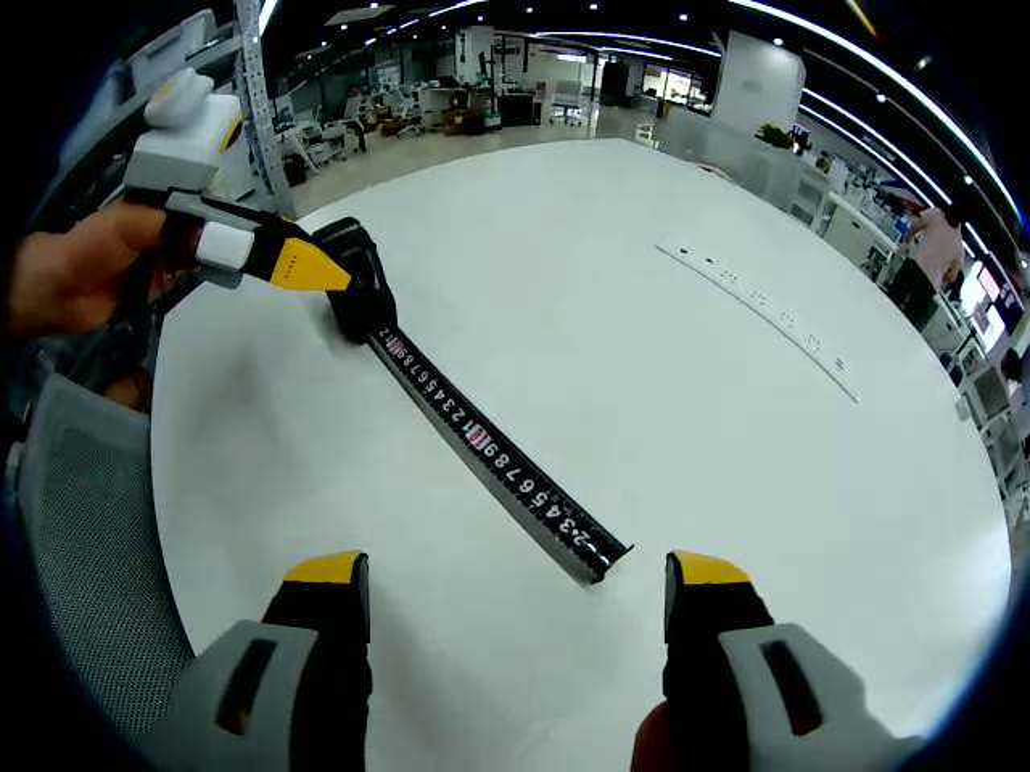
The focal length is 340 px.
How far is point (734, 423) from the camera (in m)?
0.22
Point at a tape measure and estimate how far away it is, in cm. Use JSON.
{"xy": [535, 499], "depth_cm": 17.1}
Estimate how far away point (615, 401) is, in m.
0.22
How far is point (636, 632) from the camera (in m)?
0.14
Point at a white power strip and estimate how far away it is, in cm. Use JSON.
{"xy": [725, 277], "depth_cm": 33.3}
